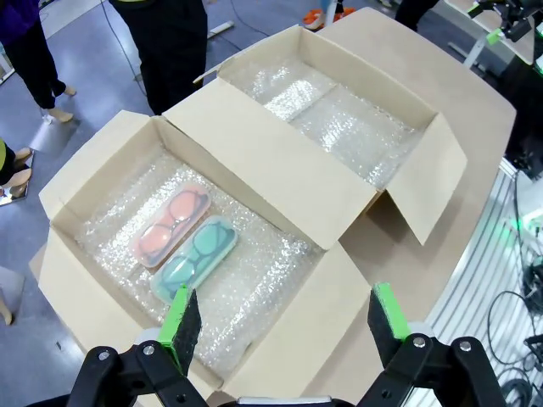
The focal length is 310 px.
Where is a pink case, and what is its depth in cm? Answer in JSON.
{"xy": [170, 224], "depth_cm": 50.8}
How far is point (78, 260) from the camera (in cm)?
38.5
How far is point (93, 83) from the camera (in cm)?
185.7
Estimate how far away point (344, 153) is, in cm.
57.2
